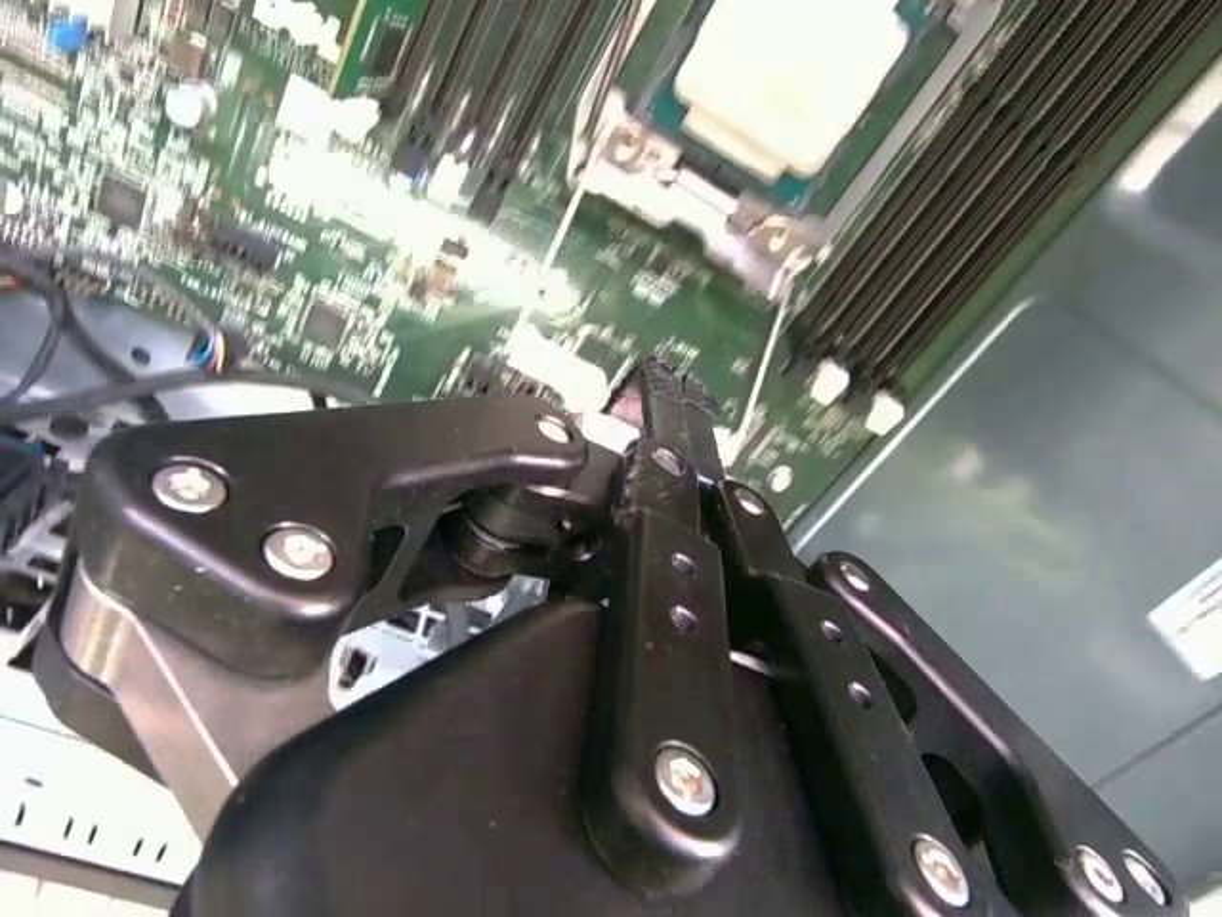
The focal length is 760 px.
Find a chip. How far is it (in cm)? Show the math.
Location: (121, 201)
Edges: (98, 192), (143, 211)
Apparent span = sqrt((143 - 98)^2 + (211 - 192)^2) = 49 px
Physical span: about 1.2 cm
Depth = focal length * physical span / apparent span = 760 * 1.2 / 49 = 18.6 cm
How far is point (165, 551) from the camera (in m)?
0.063
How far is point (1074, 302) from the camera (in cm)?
19.2
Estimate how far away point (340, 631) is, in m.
0.070
